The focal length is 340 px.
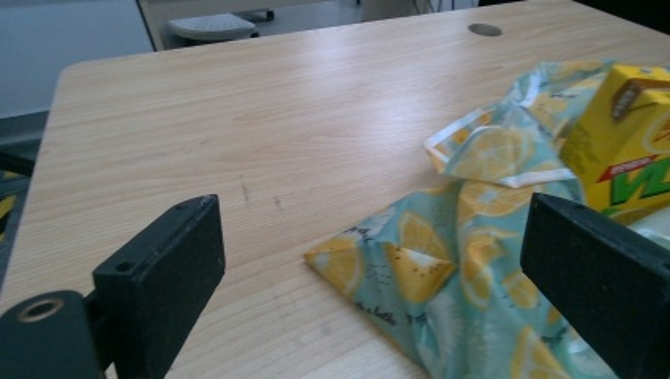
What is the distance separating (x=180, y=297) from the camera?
72 millimetres

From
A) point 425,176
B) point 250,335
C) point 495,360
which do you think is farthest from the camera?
point 425,176

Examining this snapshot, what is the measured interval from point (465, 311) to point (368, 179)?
5.44 inches

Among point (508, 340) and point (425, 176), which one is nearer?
point (508, 340)

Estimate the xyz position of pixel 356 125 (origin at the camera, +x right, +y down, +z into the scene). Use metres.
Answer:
(0.020, -0.061, 0.324)

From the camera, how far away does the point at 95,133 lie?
0.31 metres

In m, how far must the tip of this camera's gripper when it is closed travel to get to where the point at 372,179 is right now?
0.16

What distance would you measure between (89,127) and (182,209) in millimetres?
303

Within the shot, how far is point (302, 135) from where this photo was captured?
0.31 m

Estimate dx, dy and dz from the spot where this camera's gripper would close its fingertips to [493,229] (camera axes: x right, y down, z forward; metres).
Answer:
(0.067, 0.012, 0.052)

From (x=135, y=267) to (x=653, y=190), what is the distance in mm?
264

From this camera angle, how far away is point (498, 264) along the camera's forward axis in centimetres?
15.6

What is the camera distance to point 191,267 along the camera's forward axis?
77 mm

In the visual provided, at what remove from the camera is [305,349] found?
0.591 feet

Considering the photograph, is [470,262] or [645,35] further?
[645,35]

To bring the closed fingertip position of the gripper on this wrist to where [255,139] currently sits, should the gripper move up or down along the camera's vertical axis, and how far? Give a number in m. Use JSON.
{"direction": "up", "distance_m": 0.052}

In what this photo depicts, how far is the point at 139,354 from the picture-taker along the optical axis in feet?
0.20

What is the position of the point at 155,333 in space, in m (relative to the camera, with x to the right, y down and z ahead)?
(-0.034, 0.027, 0.064)

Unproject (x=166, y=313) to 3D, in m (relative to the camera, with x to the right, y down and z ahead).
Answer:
(-0.033, 0.024, 0.067)

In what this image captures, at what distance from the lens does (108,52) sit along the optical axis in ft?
3.81

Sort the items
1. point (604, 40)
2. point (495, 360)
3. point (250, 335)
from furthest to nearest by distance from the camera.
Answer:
point (604, 40)
point (250, 335)
point (495, 360)

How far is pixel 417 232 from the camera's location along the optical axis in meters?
0.20

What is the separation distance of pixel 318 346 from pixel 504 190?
0.13m

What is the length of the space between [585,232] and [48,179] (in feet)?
1.11

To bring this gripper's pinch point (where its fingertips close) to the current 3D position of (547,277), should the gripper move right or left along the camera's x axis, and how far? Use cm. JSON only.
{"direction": "right", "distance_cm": 4.4}

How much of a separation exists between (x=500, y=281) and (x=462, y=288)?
0.66 inches

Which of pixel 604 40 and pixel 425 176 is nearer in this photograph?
pixel 425 176
